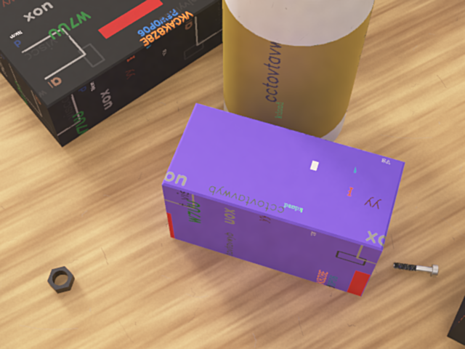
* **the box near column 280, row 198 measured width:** 0.086 m
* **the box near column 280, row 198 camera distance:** 0.288 m
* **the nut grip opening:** 0.012 m
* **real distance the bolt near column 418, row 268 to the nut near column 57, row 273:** 0.155 m
